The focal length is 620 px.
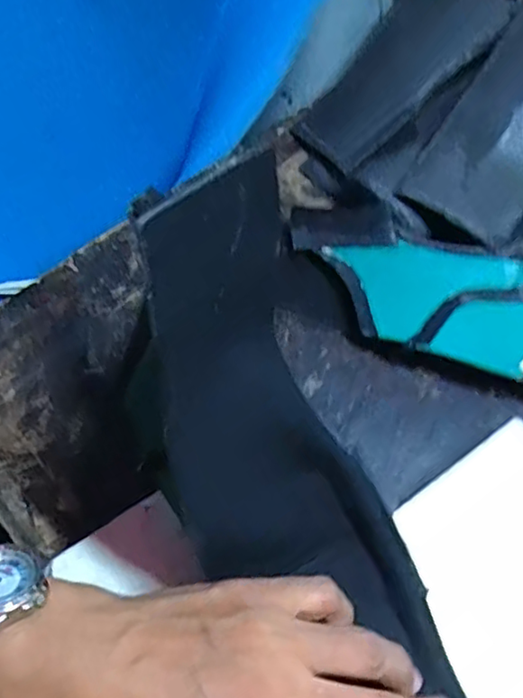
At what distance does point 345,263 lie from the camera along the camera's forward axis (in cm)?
40.7

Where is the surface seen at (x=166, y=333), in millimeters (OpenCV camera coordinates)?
(-32, -5, 207)

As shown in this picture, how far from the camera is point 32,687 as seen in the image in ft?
0.692

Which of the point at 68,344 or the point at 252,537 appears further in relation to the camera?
the point at 68,344

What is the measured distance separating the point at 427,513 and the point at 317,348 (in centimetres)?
12.3

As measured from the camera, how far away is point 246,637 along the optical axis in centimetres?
22.6

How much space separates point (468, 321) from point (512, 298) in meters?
0.037

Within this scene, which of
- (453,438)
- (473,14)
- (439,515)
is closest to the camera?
(439,515)

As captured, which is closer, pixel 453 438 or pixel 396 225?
pixel 453 438

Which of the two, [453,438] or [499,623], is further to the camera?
[453,438]

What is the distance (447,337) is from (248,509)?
16.8cm

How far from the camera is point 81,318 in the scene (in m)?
0.407

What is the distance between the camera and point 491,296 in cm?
37.7

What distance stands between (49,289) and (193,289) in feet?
0.811

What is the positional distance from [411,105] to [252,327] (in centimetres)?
29.5

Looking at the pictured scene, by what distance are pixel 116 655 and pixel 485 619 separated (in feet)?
0.566

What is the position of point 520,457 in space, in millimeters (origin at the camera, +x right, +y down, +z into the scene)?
(136, 57, 331)

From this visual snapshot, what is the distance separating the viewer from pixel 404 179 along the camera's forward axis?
16.38 inches

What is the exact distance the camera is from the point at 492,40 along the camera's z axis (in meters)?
0.443

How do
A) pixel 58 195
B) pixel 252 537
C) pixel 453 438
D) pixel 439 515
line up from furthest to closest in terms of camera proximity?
pixel 58 195 > pixel 453 438 > pixel 439 515 > pixel 252 537

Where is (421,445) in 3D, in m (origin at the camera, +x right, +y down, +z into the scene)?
(0.091, 0.055, 0.359)

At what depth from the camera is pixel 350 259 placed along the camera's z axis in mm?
407

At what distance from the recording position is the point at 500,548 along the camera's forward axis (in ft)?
1.022
